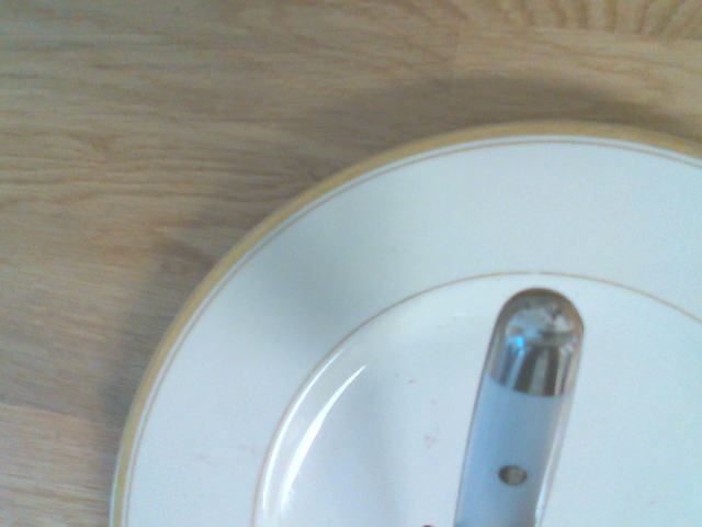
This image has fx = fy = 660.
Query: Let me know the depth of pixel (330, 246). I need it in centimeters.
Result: 20.2cm
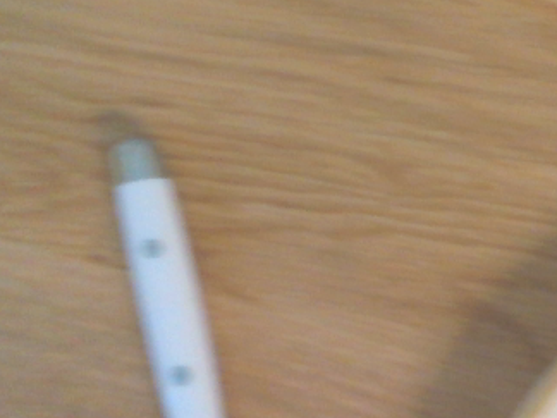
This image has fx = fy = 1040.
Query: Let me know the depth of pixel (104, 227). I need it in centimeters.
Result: 30.8cm
